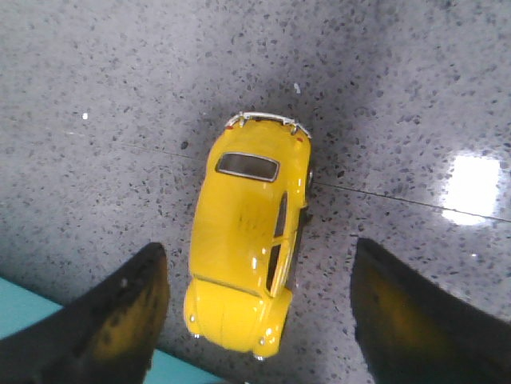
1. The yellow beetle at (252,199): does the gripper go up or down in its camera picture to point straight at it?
up
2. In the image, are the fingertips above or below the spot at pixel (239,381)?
above
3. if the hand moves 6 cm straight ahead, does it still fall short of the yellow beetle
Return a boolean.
false
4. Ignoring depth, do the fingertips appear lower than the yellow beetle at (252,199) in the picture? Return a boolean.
true
